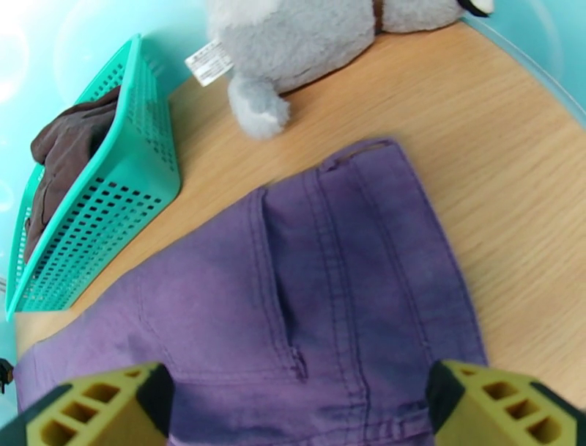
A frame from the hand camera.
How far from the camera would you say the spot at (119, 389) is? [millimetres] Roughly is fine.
Roughly 66 mm
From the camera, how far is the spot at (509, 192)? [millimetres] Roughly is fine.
Roughly 146 mm
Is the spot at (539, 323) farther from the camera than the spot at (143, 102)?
No
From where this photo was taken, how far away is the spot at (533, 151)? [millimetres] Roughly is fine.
Roughly 144 mm
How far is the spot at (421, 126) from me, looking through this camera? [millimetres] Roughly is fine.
Roughly 186 mm
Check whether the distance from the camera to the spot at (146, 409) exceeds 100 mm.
No
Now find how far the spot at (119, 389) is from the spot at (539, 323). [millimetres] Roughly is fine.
Roughly 184 mm
